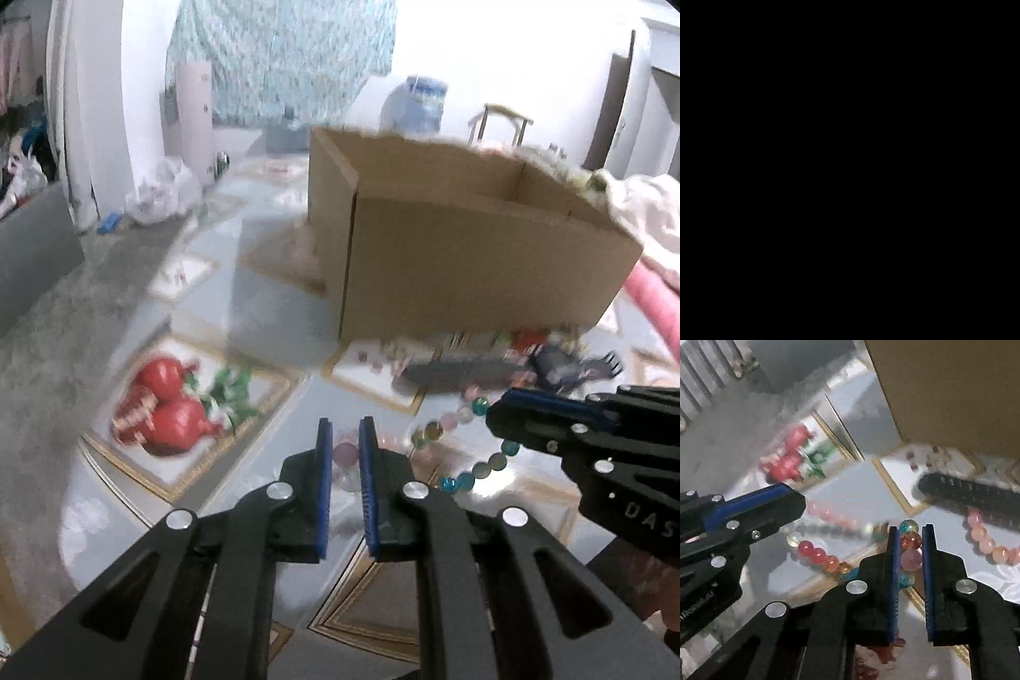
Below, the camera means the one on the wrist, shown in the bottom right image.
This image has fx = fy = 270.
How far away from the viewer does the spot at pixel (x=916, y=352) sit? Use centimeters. about 14.5 centimeters
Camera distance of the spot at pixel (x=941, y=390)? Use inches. about 6.4 inches
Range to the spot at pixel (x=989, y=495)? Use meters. about 0.162 meters
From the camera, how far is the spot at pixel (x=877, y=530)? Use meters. about 0.200 meters
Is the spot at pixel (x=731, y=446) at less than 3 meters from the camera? yes
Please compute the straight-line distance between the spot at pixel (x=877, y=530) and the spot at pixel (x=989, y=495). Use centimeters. about 8.6 centimeters
